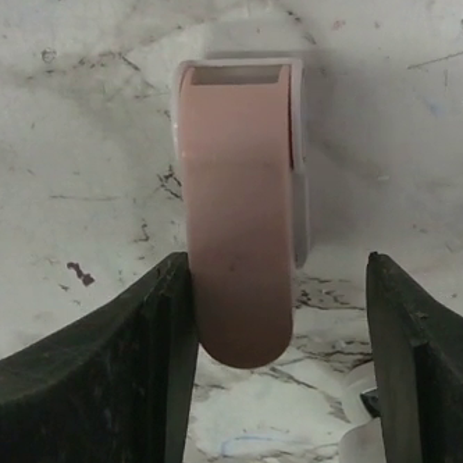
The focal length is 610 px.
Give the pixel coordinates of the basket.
I don't see the basket anywhere in the frame.
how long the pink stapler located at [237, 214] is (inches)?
2.8 inches.
